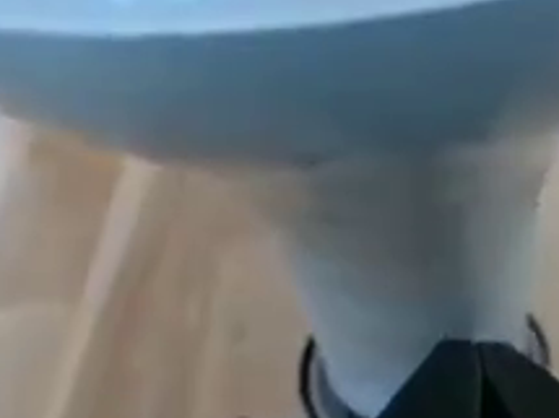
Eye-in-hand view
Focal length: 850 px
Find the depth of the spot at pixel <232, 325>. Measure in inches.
around 10.0 inches

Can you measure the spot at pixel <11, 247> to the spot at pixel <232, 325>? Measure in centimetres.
around 9.4 centimetres

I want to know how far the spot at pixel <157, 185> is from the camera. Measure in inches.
around 12.5 inches

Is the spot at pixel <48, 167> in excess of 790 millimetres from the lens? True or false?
false

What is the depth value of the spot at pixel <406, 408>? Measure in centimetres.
around 8.2 centimetres

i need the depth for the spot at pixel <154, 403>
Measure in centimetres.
around 23.8 centimetres

